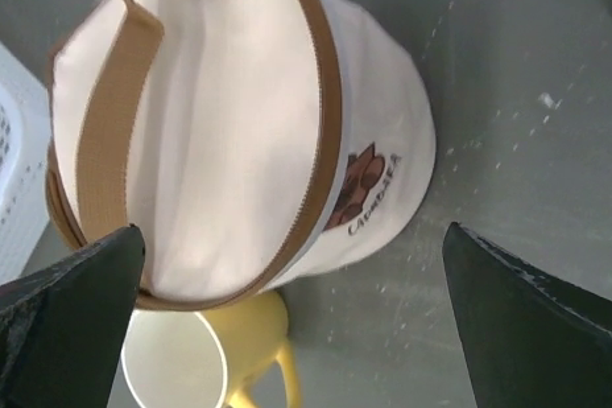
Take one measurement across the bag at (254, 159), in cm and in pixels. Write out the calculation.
Real size ~ 22.1 cm
Edge pixels: (85, 21), (370, 254)
Size in pixels = sqrt((370 - 85)**2 + (254 - 21)**2) = 368 px
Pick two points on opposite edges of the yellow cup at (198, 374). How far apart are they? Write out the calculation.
Real size ~ 10.7 cm
Edge pixels: (128, 384), (293, 361)
Size in pixels = sqrt((293 - 128)**2 + (384 - 361)**2) = 167 px
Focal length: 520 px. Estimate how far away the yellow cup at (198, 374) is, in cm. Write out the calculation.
Depth = focal length * real size / size in pixels = 520 * 10.7 / 167 = 33.3 cm
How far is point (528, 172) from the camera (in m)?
0.32
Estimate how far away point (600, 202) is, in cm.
30.4
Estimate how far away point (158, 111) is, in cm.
21.7
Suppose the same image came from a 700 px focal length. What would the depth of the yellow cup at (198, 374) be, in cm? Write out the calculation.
Depth = focal length * real size / size in pixels = 700 * 10.7 / 167 = 44.9 cm
